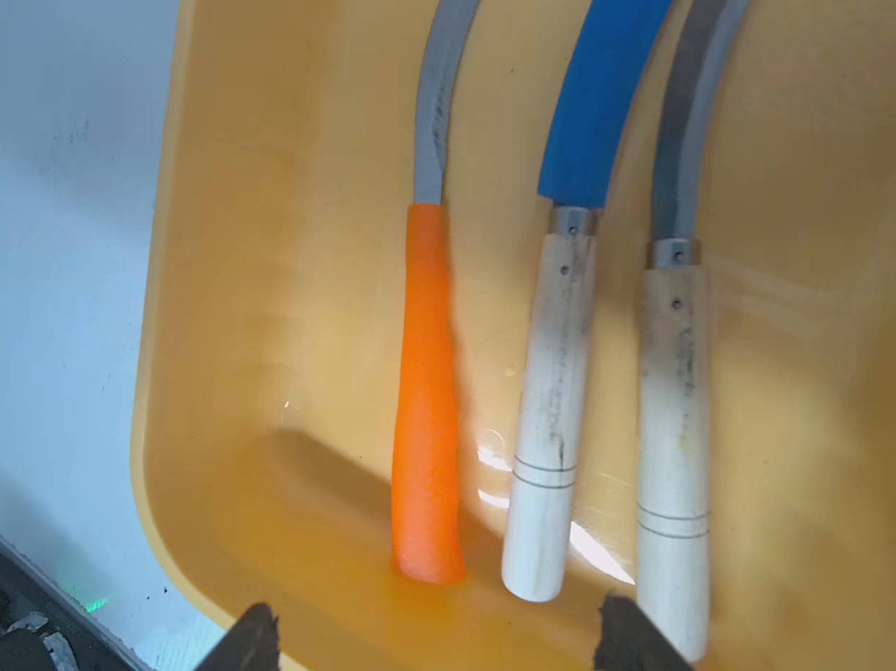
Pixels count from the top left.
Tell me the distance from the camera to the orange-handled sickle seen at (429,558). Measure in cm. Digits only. 19.3
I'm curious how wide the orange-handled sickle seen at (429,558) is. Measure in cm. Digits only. 2.2
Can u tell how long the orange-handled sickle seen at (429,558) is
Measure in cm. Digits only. 14.0
